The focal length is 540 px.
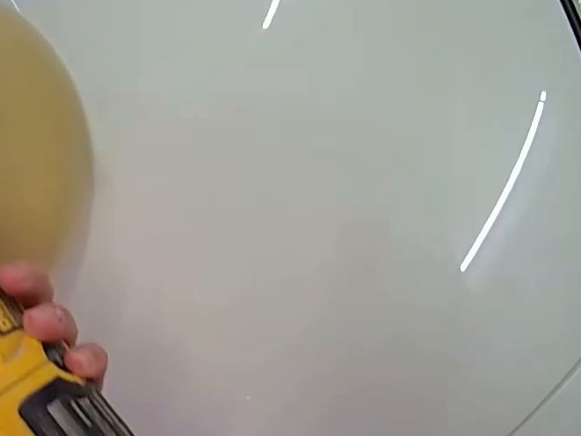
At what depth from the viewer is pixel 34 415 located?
168mm

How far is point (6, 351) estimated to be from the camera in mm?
177

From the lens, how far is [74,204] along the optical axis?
12.16 inches

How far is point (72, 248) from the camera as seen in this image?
0.320 meters
